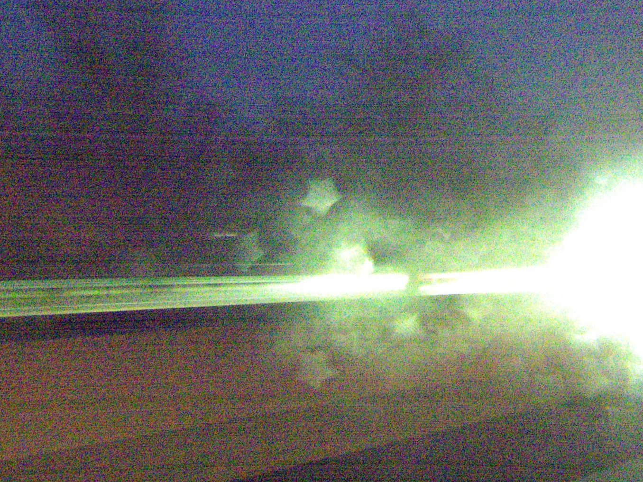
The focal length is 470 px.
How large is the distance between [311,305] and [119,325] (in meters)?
1.95

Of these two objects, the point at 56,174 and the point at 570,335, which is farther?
the point at 56,174

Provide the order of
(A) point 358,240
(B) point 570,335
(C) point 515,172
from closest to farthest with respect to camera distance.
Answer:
(B) point 570,335 → (A) point 358,240 → (C) point 515,172

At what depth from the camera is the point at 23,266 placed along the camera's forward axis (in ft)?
60.7

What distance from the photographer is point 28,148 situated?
2539 cm

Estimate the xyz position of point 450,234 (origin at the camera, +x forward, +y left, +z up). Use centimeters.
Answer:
(3913, -1108, 49)

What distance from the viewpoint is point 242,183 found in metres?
38.7

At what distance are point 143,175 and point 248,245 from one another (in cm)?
858

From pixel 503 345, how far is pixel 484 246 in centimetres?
4782

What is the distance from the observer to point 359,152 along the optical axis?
3227 cm

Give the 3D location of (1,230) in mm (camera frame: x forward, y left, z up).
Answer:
(24944, 15787, 512)

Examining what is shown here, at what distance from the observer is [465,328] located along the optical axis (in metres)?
4.11

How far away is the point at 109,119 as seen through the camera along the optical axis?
3122 centimetres

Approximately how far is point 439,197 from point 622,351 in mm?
34884

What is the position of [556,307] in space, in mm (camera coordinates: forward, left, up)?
(4665, -2461, -671)

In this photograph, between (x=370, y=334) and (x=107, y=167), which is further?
(x=107, y=167)

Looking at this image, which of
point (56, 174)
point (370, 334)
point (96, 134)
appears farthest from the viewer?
point (96, 134)

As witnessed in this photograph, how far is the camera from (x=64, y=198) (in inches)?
1017

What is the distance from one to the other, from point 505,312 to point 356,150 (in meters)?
28.7

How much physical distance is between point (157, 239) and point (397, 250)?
17.6 m

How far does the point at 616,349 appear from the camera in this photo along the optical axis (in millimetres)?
4985

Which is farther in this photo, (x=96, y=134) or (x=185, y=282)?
(x=96, y=134)

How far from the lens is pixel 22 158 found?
987 inches
